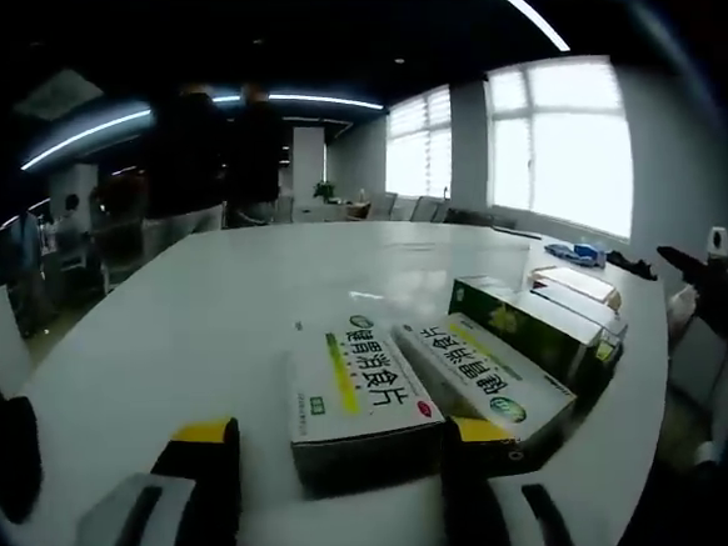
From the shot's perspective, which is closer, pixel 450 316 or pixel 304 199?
pixel 450 316

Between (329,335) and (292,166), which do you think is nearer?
(329,335)

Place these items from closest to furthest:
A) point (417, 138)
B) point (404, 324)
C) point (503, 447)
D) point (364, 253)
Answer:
point (503, 447)
point (404, 324)
point (364, 253)
point (417, 138)

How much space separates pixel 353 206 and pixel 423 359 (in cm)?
364.2

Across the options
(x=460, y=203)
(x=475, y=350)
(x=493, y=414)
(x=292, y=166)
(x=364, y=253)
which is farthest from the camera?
(x=292, y=166)

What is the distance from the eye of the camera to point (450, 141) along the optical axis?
11.138ft

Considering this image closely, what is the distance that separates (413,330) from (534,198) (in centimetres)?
297.8

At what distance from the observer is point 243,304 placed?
0.281 meters

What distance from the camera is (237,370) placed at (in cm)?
16.5

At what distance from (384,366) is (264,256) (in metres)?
0.454

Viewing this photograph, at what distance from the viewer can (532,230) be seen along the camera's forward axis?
2432 millimetres

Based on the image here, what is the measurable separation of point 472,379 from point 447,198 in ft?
12.798

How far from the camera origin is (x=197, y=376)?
0.150 m

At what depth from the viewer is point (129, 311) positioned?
24.0 cm

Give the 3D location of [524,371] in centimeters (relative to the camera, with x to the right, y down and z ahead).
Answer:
(9.2, 5.3, 12.2)

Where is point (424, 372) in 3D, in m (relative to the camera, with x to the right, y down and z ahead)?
(0.035, 0.056, 0.139)

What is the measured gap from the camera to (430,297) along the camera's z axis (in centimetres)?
32.1

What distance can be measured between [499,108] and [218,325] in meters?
3.610

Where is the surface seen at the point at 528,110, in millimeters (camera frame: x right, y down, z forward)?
(1863, -1872, 2126)

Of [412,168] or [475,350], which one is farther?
[412,168]

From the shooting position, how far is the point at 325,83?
3.753 metres

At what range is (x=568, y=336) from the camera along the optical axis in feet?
0.388

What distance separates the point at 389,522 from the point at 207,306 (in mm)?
286
